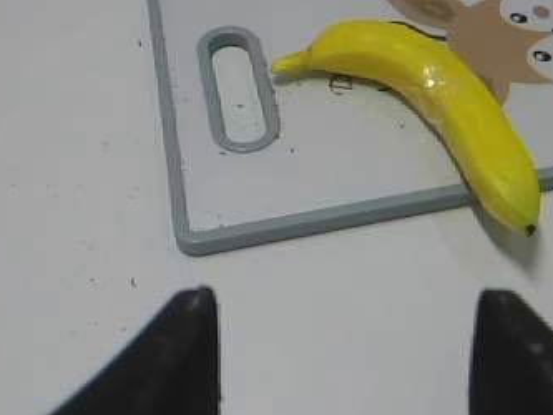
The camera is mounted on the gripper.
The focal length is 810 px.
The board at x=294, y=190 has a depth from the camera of 45 cm.
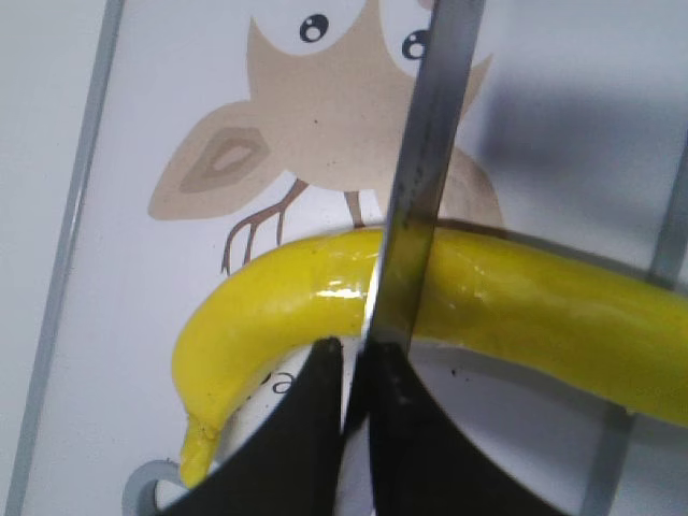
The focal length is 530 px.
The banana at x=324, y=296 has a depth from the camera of 16 cm.
